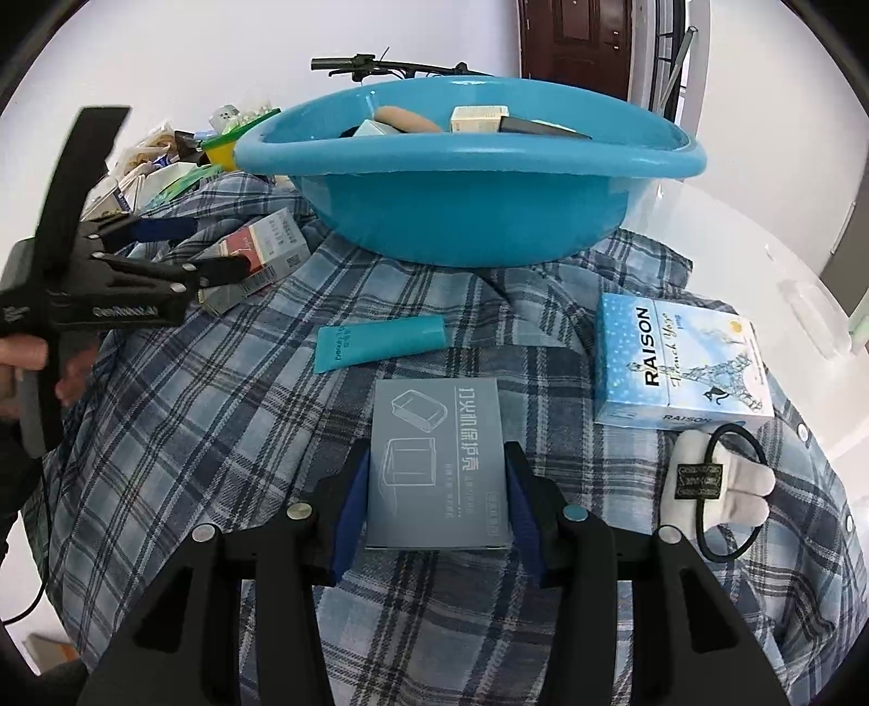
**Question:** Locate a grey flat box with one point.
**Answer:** (438, 462)

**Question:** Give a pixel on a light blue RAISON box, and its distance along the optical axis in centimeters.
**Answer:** (679, 370), 10.8 cm

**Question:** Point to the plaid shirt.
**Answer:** (218, 413)

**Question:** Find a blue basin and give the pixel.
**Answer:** (467, 212)

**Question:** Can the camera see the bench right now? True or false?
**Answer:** False.

